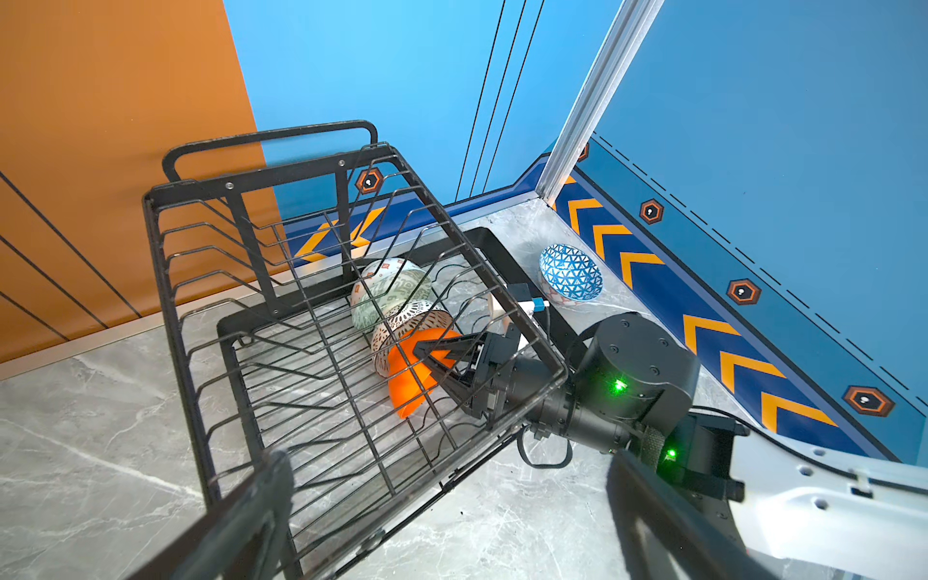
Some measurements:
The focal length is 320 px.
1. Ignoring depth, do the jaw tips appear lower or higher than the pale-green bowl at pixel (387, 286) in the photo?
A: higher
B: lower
B
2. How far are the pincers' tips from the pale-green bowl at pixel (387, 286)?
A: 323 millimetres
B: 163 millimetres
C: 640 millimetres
A
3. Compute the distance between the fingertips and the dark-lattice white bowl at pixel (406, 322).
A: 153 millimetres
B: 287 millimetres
B
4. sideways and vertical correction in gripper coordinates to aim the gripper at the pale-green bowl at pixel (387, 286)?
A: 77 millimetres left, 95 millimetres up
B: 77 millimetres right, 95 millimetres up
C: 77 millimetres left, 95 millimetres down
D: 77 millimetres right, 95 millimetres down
C
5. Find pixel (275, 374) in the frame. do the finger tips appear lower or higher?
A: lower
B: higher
A
